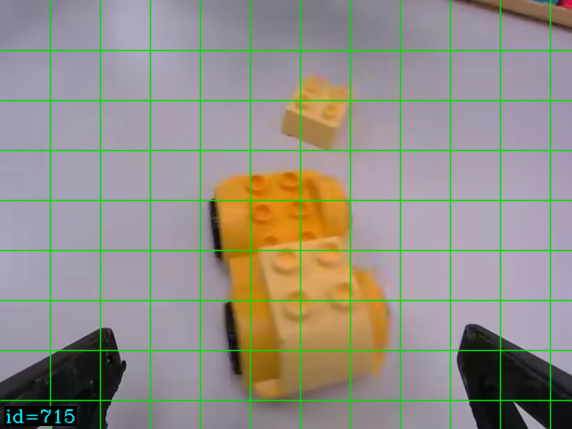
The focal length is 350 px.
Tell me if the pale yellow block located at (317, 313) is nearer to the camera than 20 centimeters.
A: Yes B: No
A: Yes
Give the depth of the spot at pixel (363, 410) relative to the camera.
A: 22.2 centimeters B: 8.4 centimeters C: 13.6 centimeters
C: 13.6 centimeters
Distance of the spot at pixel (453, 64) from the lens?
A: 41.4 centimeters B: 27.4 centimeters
B: 27.4 centimeters
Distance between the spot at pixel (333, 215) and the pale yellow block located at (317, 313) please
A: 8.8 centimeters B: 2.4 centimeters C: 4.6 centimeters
C: 4.6 centimeters
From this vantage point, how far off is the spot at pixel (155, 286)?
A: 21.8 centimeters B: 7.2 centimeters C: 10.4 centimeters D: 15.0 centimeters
D: 15.0 centimeters
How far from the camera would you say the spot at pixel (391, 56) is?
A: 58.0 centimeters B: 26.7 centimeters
B: 26.7 centimeters
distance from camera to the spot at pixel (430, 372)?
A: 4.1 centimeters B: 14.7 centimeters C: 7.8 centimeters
B: 14.7 centimeters
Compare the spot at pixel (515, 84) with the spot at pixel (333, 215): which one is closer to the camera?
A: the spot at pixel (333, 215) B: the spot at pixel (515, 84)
A: the spot at pixel (333, 215)
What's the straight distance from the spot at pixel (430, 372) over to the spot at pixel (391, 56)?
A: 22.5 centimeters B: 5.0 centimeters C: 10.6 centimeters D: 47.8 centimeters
A: 22.5 centimeters
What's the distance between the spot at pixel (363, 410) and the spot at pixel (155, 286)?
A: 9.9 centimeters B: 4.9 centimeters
A: 9.9 centimeters
